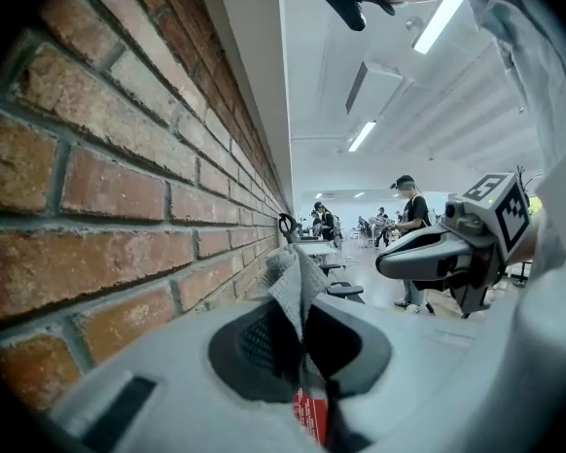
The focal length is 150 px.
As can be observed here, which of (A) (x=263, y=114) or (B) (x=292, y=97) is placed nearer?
(A) (x=263, y=114)

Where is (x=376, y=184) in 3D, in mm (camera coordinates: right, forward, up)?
(2725, 3714, 1224)

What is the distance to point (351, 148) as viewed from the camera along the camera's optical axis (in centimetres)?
304.5

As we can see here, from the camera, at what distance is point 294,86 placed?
1.730 metres

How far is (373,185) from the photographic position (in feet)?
12.248

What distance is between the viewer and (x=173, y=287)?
6.04 inches

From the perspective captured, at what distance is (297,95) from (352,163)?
247.9cm

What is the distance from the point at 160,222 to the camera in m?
0.144

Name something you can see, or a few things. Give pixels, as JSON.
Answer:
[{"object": "cloth", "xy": [291, 278]}]

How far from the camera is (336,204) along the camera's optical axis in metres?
4.462

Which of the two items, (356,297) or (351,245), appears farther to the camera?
(351,245)

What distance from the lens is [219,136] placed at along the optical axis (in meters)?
0.276

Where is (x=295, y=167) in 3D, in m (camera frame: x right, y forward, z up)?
(0.324, 3.794, 1.601)

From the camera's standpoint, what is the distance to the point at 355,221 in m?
4.429

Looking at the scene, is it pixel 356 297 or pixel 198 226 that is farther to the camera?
pixel 356 297

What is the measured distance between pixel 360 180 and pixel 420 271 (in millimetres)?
4413

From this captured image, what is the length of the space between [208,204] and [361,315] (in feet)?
0.883

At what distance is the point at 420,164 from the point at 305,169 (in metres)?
3.699
